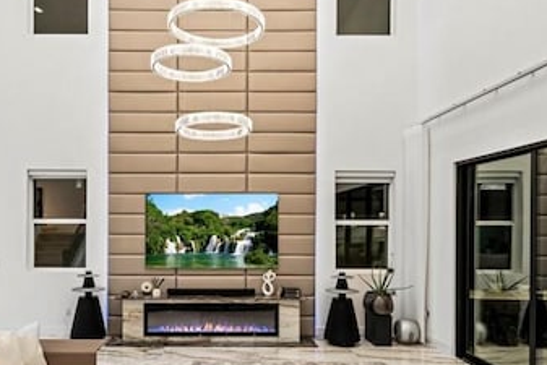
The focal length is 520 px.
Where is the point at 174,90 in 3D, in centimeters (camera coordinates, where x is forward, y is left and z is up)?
(674, 130, 120)

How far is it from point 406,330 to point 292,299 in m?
1.44

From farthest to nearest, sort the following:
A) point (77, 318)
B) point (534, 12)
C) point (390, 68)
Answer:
point (390, 68)
point (77, 318)
point (534, 12)

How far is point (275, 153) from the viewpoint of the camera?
689 cm

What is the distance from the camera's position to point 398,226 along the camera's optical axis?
7.09m

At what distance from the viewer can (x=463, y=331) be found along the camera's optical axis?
6.02 meters

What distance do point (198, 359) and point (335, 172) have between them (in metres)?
2.97

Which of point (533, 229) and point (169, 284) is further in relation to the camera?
point (169, 284)

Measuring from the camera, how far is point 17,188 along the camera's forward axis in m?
6.44

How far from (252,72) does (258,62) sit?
6.0 inches

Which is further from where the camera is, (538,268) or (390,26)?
(390,26)

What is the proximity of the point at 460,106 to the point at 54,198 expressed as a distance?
5.00 metres

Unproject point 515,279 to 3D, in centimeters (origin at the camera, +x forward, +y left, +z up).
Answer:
(514, -222, -91)

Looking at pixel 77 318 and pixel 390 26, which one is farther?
pixel 390 26

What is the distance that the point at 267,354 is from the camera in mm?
5852

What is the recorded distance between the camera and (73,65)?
259 inches

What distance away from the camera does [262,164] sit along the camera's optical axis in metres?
6.85

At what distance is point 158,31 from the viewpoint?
6731 millimetres

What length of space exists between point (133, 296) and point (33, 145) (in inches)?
92.2

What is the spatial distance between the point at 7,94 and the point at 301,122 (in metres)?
3.83

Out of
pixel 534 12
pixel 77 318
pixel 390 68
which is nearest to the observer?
pixel 534 12

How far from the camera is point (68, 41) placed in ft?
21.6

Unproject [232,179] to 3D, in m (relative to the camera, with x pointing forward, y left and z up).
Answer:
(6.79, 0.54, 0.04)
